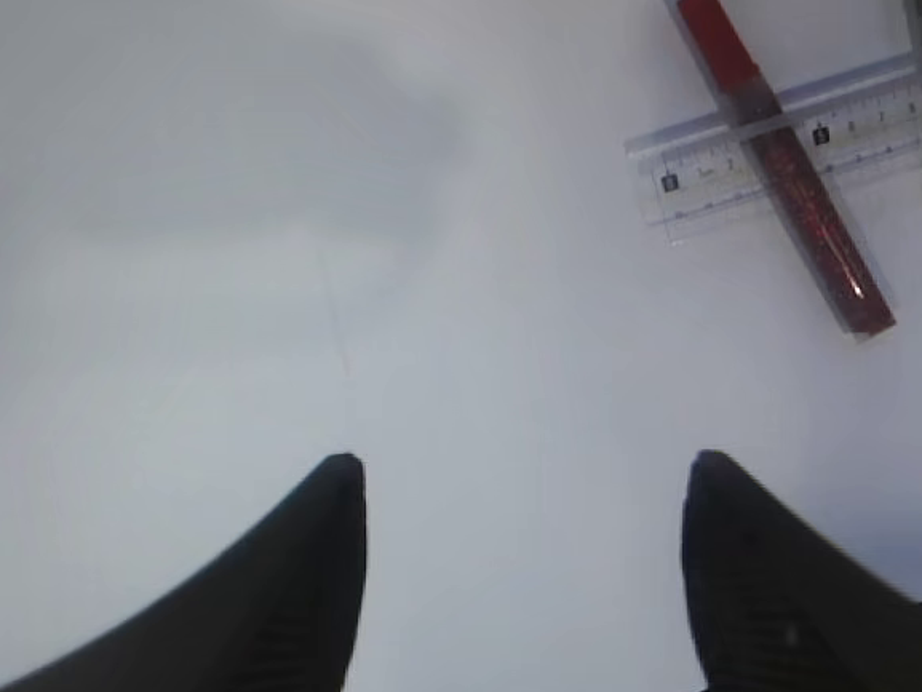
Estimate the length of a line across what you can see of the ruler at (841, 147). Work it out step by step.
Actual span ≈ 3.7 cm
Endpoints: (820, 79), (853, 186)
Apparent span = √((853 - 820)² + (186 - 79)²) = 112 px
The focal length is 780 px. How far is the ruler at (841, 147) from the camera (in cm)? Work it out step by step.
Depth = focal length · actual span / apparent span = 780 · 3.7 / 112 = 25.8 cm
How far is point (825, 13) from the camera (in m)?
0.260
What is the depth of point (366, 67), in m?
0.256
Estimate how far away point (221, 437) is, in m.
0.275
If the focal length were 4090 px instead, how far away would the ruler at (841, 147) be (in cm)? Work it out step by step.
Depth = focal length · actual span / apparent span = 4090 · 3.7 / 112 = 135.1 cm
